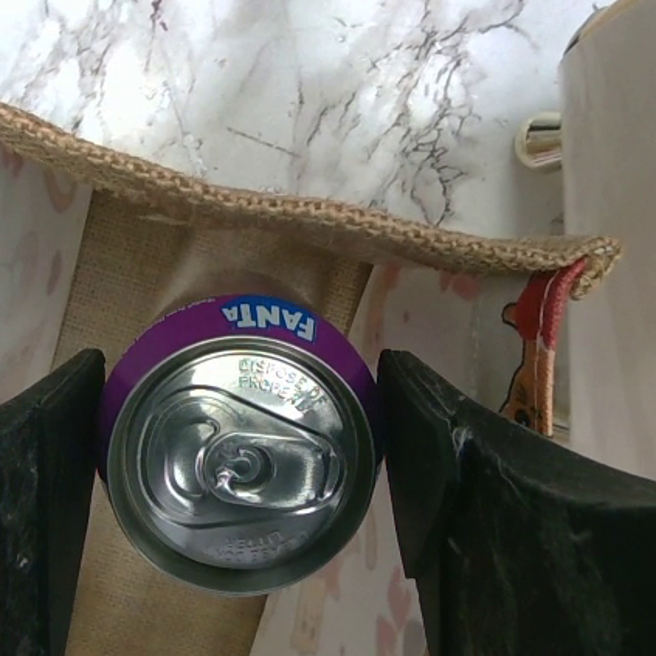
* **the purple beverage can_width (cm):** 5.7
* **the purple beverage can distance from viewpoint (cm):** 12.0
